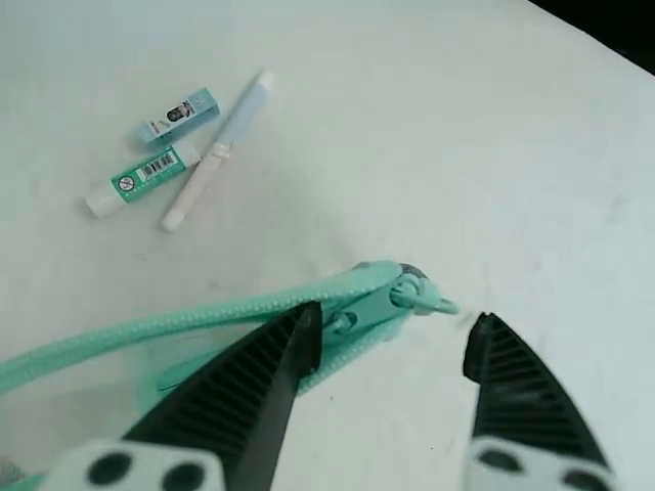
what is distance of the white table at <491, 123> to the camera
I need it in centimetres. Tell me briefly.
It's 30.7cm away.

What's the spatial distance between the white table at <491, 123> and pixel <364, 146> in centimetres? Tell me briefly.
~8.7cm

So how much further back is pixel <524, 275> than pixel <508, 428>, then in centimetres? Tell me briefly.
By about 20.8cm.

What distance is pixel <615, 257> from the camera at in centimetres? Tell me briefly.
Approximately 30.3cm.

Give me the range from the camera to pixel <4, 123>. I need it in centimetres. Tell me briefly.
Close to 27.8cm.

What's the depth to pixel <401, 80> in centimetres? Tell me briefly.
Approximately 30.5cm.

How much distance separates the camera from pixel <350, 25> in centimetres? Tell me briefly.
30.6cm, roughly.

